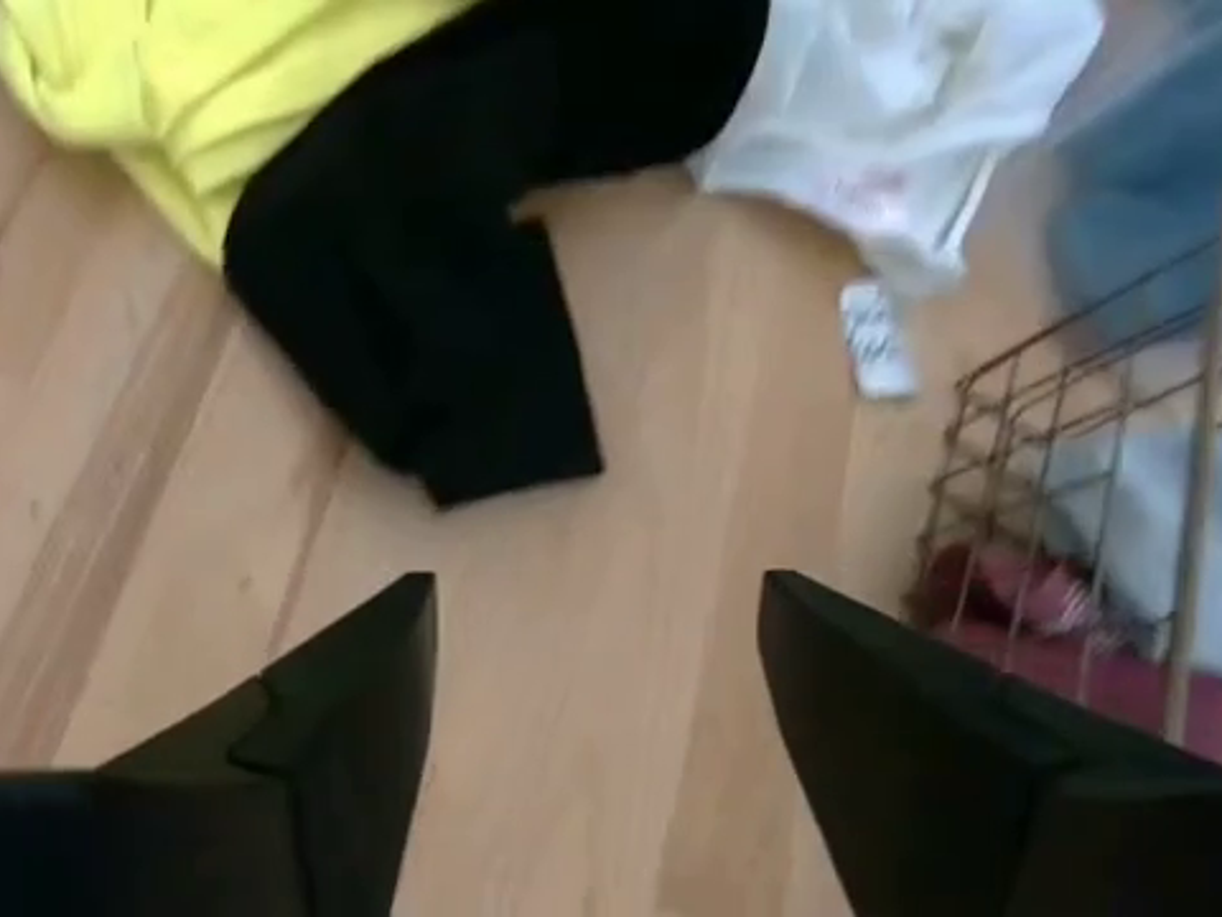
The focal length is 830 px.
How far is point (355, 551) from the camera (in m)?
0.26
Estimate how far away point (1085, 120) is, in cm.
37.6
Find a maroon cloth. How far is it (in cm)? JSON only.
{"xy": [1126, 696], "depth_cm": 25.9}
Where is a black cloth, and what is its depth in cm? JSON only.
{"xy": [390, 276], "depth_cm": 22.9}
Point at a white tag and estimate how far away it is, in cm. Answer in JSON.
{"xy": [871, 322], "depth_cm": 34.9}
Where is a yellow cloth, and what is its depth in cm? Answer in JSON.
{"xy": [182, 85], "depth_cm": 24.1}
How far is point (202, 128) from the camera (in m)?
0.24
